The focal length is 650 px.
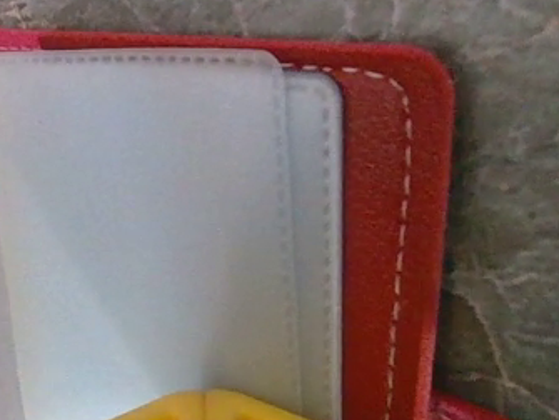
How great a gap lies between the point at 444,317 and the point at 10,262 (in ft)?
0.21

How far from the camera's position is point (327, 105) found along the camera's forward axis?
7.4 centimetres

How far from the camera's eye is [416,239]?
7.5 cm

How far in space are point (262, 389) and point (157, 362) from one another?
0.054ft

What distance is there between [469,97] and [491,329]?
0.086ft

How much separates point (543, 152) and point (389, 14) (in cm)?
2.1

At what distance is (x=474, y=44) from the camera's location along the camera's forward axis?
67 mm

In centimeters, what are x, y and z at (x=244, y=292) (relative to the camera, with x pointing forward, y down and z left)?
(8.5, 1.1, 0.5)

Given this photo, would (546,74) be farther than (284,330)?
No

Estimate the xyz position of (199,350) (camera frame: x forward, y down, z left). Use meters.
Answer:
(0.091, 0.019, 0.011)

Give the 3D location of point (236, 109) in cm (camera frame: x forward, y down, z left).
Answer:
(7.8, -1.2, 0.5)

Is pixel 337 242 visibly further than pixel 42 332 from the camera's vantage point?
No

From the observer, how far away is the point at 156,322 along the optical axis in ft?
0.30

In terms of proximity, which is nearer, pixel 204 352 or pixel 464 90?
pixel 464 90

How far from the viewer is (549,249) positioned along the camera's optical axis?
7.0cm

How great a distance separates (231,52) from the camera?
7.7 centimetres

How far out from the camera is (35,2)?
0.304 feet

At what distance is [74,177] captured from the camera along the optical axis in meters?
0.09

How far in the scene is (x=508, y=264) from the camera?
7.3 cm

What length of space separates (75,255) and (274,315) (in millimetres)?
31
